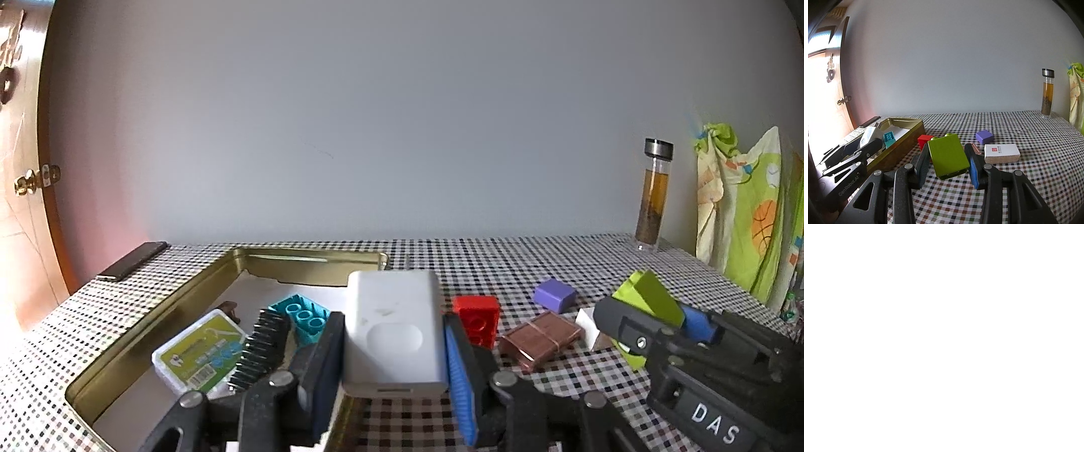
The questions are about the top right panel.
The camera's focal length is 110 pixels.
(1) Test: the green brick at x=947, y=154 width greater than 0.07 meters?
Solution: no
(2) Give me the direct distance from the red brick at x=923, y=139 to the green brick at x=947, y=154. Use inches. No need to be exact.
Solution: The direct distance between the red brick at x=923, y=139 and the green brick at x=947, y=154 works out to 5 inches.
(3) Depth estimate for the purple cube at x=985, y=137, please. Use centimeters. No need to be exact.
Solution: Relative to the camera, the purple cube at x=985, y=137 sits at a depth of 26 centimeters.
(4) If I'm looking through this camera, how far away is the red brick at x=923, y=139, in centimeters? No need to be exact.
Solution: Along the camera's viewing axis, the red brick at x=923, y=139 is 21 centimeters out.
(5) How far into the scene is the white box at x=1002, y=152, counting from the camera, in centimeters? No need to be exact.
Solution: The range from the camera to the white box at x=1002, y=152 is 18 centimeters.
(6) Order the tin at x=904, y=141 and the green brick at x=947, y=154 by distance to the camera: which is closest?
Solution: Of the tin at x=904, y=141 and the green brick at x=947, y=154, nearest the camera position is the green brick.
